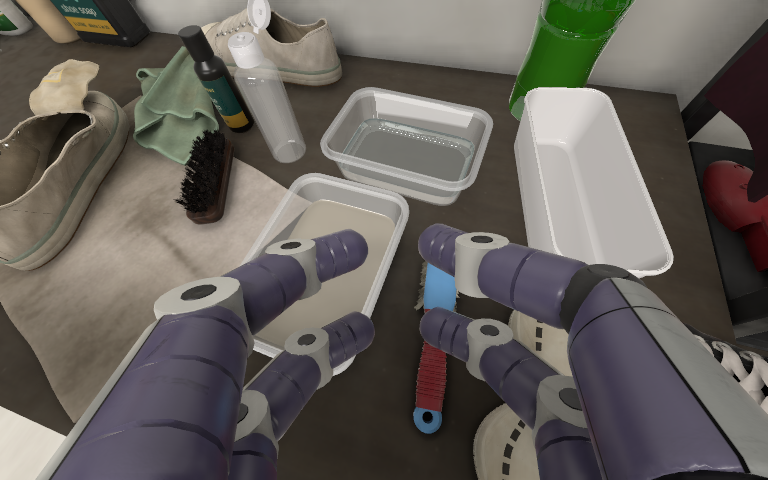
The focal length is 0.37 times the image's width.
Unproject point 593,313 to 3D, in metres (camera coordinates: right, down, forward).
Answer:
(0.061, 0.021, 0.088)

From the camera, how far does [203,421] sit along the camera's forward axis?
0.212 ft

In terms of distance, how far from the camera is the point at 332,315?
0.912 feet

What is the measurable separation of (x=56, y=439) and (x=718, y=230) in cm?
162.3

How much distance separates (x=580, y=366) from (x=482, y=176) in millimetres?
328

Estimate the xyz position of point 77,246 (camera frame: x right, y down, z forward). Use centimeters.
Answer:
(-36.1, 0.8, 35.8)

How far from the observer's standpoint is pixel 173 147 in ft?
1.40

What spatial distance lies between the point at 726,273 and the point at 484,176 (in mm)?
279

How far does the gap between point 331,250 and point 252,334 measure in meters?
0.06

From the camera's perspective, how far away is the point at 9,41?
621mm

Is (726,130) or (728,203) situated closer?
(728,203)

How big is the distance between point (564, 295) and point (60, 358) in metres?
0.43

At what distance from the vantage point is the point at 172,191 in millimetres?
393

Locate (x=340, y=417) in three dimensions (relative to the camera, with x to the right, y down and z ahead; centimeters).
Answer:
(-3.7, 15.1, 25.9)

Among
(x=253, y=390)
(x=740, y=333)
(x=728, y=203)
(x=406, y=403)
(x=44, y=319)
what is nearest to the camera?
(x=253, y=390)

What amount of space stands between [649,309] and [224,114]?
0.48 metres

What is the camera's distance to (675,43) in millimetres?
389

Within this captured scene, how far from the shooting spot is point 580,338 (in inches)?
3.38

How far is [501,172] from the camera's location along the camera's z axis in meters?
0.38

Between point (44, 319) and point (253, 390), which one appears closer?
point (253, 390)

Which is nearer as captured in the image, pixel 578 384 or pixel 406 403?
pixel 578 384

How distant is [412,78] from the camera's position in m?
0.49

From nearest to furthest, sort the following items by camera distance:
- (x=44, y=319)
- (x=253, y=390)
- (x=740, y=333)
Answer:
(x=253, y=390) < (x=740, y=333) < (x=44, y=319)
